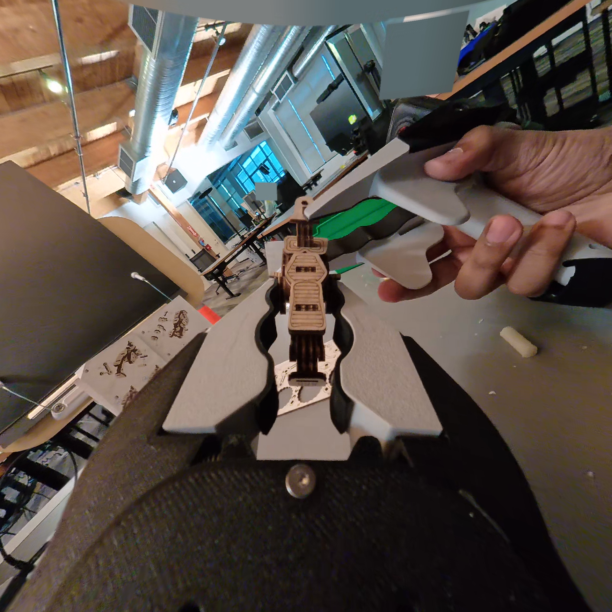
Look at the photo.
whats closer to the camera the small layered light-brown wooden model near [305, 291] or the short cream-coloured peg near [517, 346]
Reply in plain English.
=> The small layered light-brown wooden model is closer.
What depth would a depth sensor at the camera report for the surface at [298, 318]? Give it in centimetres. Roughly is fine. Reply in plain English.
=> The depth is 10 cm.
Report the depth value at the surface at [527, 103]. Give it in centimetres. Roughly is fine. Reply in plain English.
=> I'd say 176 cm.
Between the short cream-coloured peg near [517, 346] and the surface at [116, 125], what's the distance? Give it in centimetres. Roughly is fine. Reply in plain English.
=> The distance is about 590 cm.
what's the real distance the surface at [527, 103] to the small layered light-brown wooden model near [305, 291]
Give it in centimetres. Roughly is fine. Reply in plain English.
=> Around 262 cm.
Estimate how far from the lens the surface at [34, 195] is. Give it in centimetres. Roughly is fine. Reply in plain English.
=> It's about 45 cm away.
what's the real distance the surface at [34, 195] to the surface at [481, 262]
Give it in centimetres. Roughly is fine. Reply in plain English.
=> roughly 68 cm
